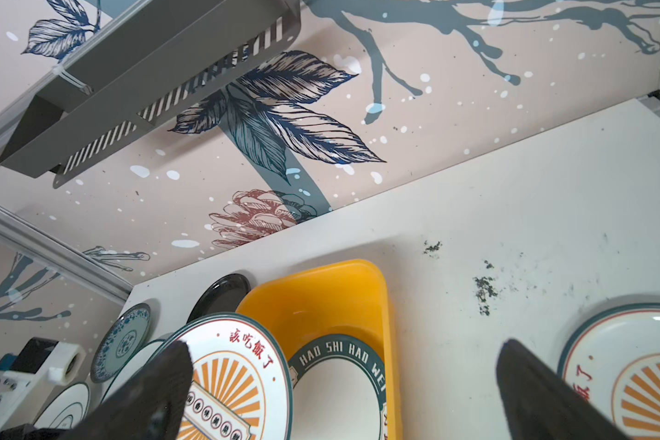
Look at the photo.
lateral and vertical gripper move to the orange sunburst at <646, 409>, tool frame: right 10.1 in, then down 7.6 in
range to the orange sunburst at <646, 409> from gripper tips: 13.1 in
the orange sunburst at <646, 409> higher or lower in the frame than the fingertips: lower
